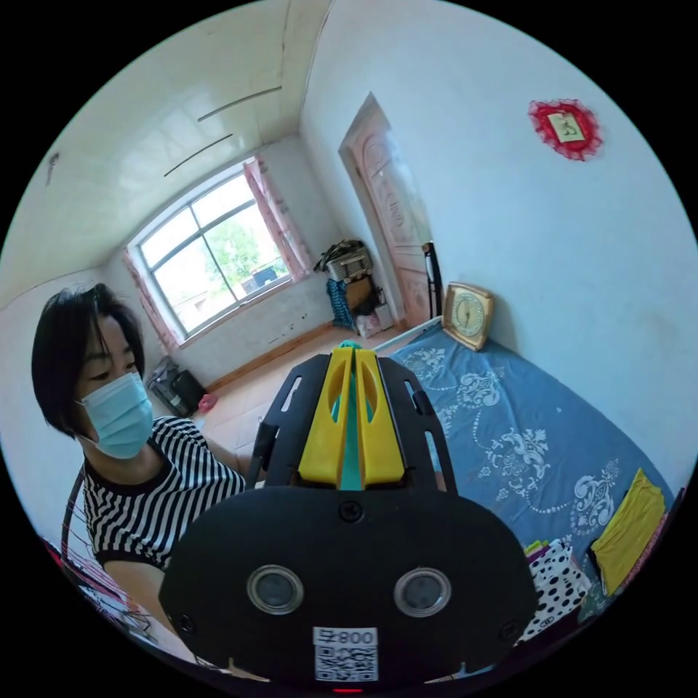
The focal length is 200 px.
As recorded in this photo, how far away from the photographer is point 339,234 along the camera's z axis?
9.785 feet

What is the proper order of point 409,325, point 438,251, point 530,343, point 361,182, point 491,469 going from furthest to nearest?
point 409,325 > point 361,182 > point 438,251 > point 530,343 > point 491,469

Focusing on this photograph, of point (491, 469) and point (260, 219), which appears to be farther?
point (260, 219)

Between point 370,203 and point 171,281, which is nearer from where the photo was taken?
point 370,203

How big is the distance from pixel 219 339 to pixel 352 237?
2843 mm

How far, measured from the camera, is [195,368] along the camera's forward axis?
3.286m

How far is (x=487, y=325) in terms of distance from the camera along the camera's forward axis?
1.044 m

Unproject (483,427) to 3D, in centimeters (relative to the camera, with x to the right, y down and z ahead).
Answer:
(59.9, 32.8, 75.0)

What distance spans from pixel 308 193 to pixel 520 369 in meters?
3.465

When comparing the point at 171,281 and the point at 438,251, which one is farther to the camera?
the point at 171,281

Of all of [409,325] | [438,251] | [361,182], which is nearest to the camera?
[438,251]

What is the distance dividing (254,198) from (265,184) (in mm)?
405

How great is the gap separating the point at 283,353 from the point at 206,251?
232.0 centimetres

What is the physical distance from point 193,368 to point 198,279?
5.555 ft

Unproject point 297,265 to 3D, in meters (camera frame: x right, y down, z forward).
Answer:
(-0.828, -1.430, 3.031)

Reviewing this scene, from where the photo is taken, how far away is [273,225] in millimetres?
2670

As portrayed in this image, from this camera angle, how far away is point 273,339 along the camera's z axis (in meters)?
3.509

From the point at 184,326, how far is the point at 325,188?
136.54 inches

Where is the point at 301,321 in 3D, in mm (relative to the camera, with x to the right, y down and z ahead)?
(-829, -568, 3495)

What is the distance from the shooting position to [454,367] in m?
1.105

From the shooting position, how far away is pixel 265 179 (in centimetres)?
223.7

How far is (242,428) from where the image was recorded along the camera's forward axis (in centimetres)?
224.8

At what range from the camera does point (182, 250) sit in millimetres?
2580
